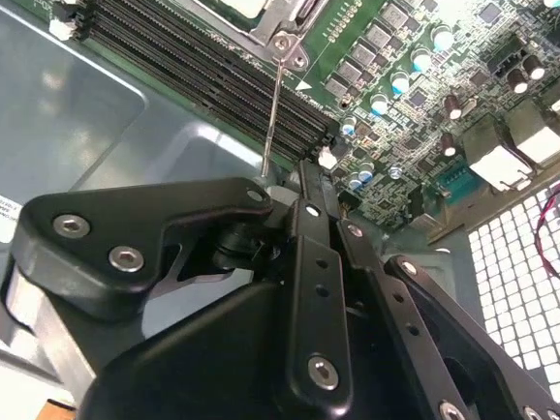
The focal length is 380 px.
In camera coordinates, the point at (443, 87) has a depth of 0.18 m.
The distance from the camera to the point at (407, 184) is 0.23 m.
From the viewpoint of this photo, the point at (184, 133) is 0.22 m away.
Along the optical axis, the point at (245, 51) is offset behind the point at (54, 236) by 0.13 m.
